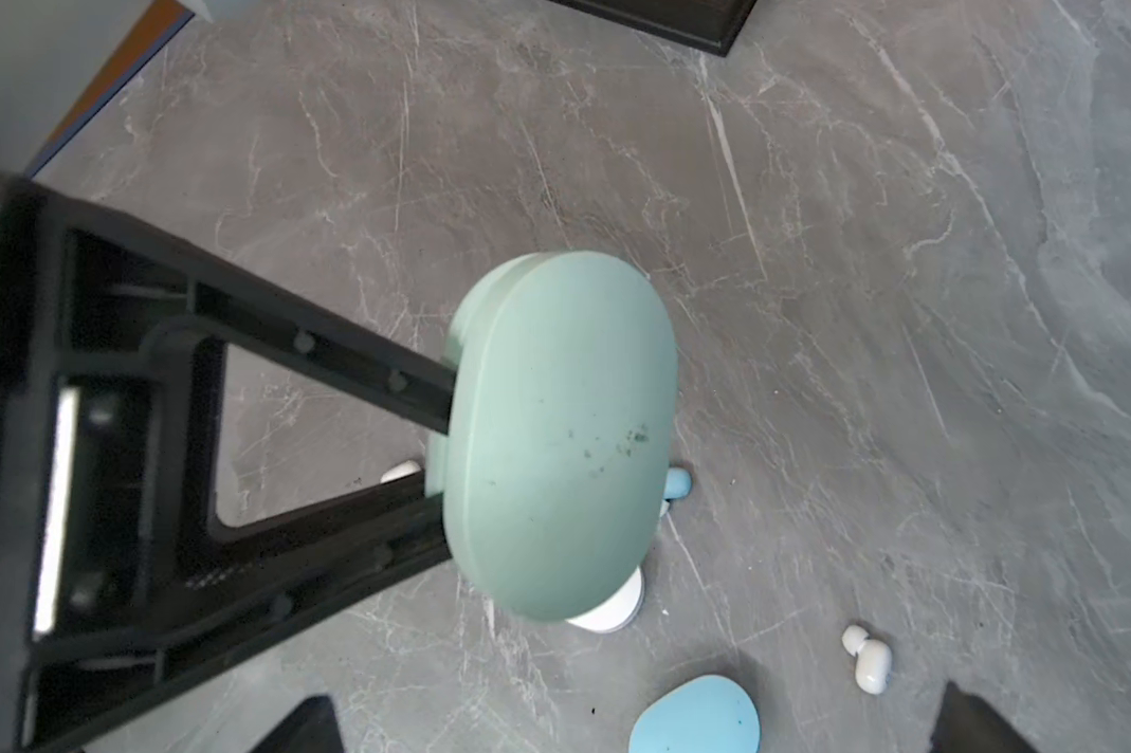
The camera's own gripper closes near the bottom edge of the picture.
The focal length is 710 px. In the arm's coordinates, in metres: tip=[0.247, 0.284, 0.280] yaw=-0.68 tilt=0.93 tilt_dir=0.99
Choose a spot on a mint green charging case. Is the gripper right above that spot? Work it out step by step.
Mint green charging case: at (564, 434)
Spot straight below the gripper: (711, 716)
Offset right in the picture: about -0.015 m
Offset up in the picture: about 0.041 m
Picture right, in the arm's axes = (cos(yaw), sin(yaw)) = (cos(-0.68), sin(-0.68)) = (0.778, -0.629)
Picture up, in the arm's axes = (-sin(yaw), cos(yaw)) = (0.629, 0.778)
Move = offset right * picture right + offset up * picture up = -0.015 * (0.778, -0.629) + 0.041 * (0.629, 0.778) = (0.014, 0.041) m
Target = tip + move = (0.247, 0.284) + (0.014, 0.041) = (0.261, 0.325) m
Length of the move = sqrt(0.014^2 + 0.041^2) = 0.043 m
Lined up (within 0.02 m)? 0.043 >= 0.02, so no
